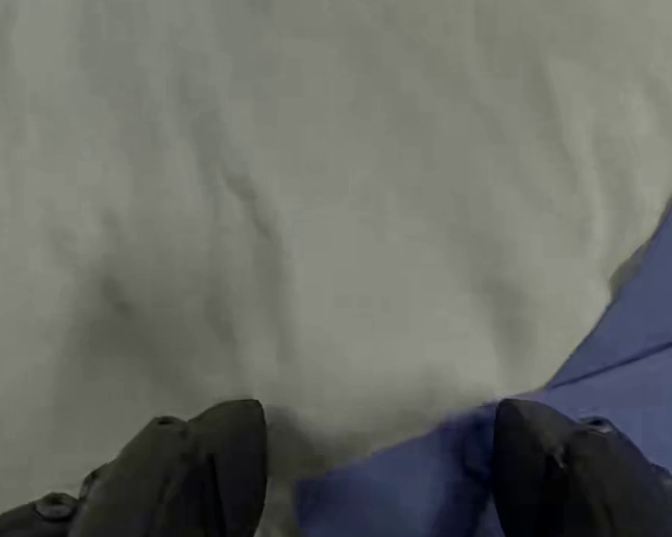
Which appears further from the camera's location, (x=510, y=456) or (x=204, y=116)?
(x=204, y=116)

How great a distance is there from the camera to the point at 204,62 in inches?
5.12

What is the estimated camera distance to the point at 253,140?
124 millimetres

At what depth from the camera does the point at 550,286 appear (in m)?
0.12

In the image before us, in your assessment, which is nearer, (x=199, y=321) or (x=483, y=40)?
(x=199, y=321)

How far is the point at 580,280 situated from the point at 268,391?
95mm

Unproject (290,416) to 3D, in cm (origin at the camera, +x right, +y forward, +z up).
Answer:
(-1.2, 10.7, -3.7)

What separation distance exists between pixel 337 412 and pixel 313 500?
0.97 inches

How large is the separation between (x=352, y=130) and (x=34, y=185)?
103 mm

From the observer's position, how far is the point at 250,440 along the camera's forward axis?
0.318 ft

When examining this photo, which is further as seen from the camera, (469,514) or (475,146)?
(475,146)

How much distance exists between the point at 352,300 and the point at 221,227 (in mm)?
41

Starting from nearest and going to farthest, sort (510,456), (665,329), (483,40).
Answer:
(510,456) < (665,329) < (483,40)

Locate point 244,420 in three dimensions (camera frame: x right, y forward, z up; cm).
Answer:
(-2.2, 9.9, -3.6)

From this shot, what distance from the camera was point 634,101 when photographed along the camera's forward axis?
13.8cm

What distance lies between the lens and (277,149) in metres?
0.12

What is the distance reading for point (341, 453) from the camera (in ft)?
0.35

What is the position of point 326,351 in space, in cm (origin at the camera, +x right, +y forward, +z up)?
(-0.2, 11.1, -2.1)

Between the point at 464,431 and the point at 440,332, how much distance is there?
0.091 ft

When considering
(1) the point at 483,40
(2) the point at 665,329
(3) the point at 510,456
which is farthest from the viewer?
(1) the point at 483,40

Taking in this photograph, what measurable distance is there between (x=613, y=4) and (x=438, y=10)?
0.332 ft

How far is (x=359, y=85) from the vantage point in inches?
5.14

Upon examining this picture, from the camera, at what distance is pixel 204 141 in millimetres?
123
